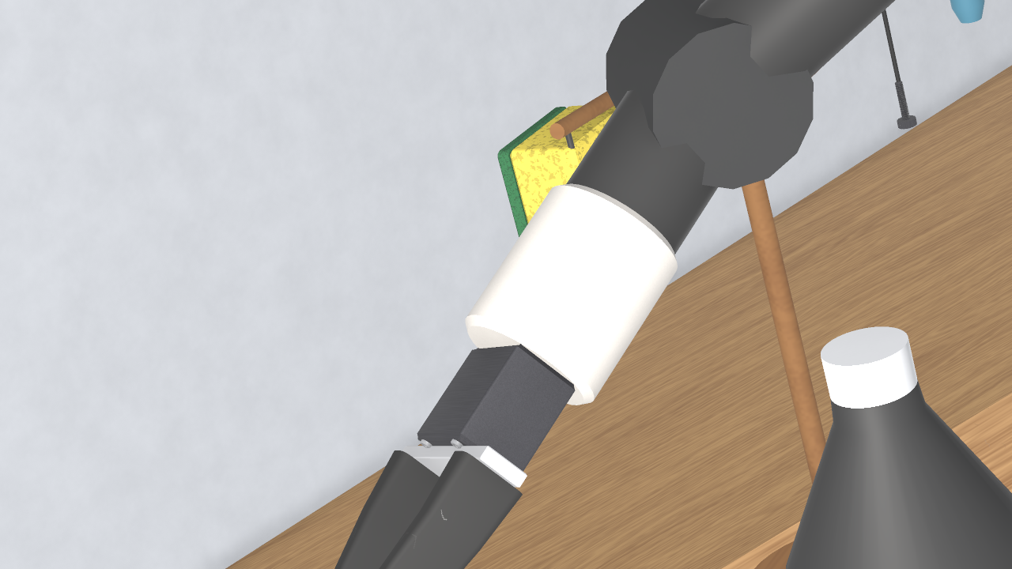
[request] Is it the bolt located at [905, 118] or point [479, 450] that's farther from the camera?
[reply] The bolt located at [905, 118].
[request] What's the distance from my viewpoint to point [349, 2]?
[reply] 3.87 m.
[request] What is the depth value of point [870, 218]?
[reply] 4.43 m.
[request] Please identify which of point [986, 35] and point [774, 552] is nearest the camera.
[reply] Point [774, 552].
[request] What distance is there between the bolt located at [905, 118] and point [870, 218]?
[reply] 3.13 m.
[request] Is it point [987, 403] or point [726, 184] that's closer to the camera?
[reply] Point [726, 184].
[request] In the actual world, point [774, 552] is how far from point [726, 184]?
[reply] 0.42 m.
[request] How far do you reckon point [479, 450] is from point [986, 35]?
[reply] 4.06 m.
